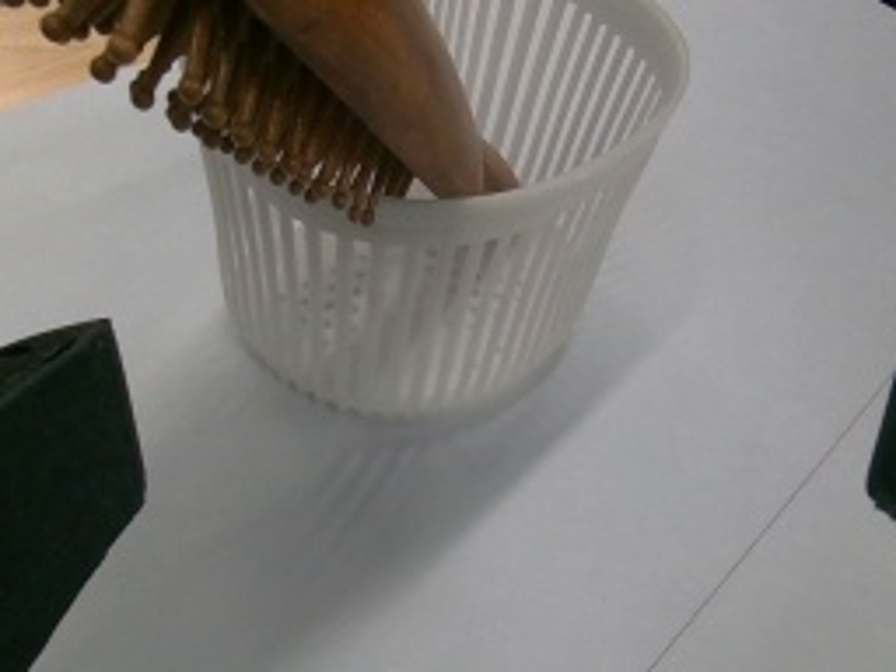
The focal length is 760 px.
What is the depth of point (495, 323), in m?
0.205
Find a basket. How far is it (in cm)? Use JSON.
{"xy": [407, 313], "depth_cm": 19.1}
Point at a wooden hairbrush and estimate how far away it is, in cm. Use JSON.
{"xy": [362, 117], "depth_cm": 12.2}
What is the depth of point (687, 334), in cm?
28.4
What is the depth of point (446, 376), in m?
0.217
